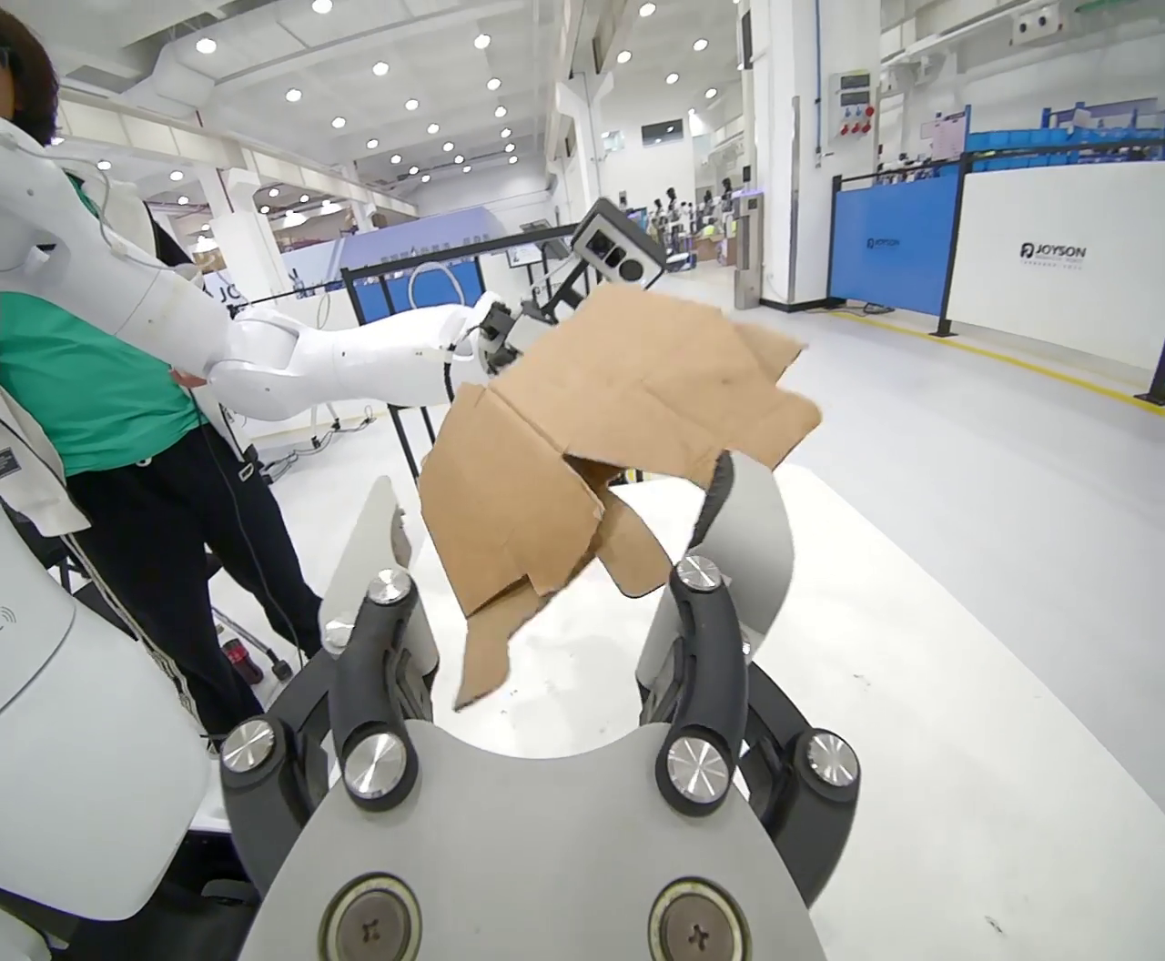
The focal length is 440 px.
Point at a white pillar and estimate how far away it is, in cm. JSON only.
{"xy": [798, 151], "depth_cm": 339.6}
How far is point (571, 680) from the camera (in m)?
0.414
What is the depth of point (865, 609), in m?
0.407
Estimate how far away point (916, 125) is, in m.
3.475
